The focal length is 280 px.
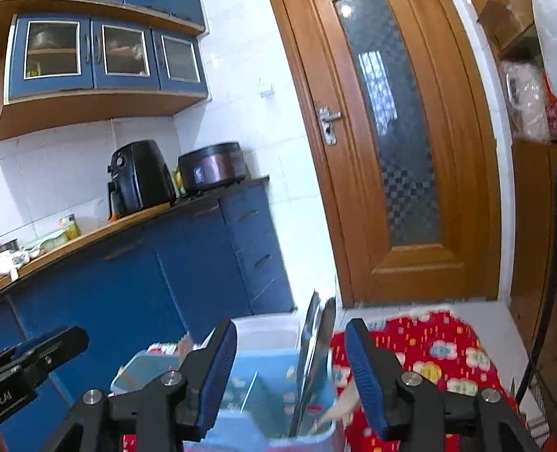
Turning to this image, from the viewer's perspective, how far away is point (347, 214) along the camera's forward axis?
1.331m

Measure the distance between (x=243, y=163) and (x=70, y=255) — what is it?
3.018 ft

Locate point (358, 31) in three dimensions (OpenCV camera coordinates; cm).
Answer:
(35.6, -92.5, 104.7)

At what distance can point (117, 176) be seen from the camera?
3.153 feet

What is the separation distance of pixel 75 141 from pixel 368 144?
1337mm

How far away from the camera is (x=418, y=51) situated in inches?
37.93

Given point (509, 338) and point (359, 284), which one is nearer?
point (509, 338)

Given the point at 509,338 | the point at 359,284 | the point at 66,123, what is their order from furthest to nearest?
the point at 359,284
the point at 66,123
the point at 509,338

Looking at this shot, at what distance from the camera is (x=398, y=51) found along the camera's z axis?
1009 millimetres

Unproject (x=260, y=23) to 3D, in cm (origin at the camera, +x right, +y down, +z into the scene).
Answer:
(-10.6, -108.0, 120.5)

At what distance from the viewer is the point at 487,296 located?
43.54 inches

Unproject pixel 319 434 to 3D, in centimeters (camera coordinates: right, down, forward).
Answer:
(2.7, 14.2, 15.2)

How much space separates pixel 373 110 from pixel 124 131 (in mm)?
1220

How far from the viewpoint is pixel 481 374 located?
0.756ft

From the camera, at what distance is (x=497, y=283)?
42.02 inches

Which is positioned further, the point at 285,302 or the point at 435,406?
the point at 285,302

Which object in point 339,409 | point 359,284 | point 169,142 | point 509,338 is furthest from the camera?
point 169,142

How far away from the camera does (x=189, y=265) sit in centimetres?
92.5

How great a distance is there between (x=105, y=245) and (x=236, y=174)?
73.1 cm

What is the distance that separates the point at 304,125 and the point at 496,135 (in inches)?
35.48

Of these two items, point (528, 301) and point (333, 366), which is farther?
point (528, 301)

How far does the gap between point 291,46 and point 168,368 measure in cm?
140.9

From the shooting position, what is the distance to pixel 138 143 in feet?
3.172
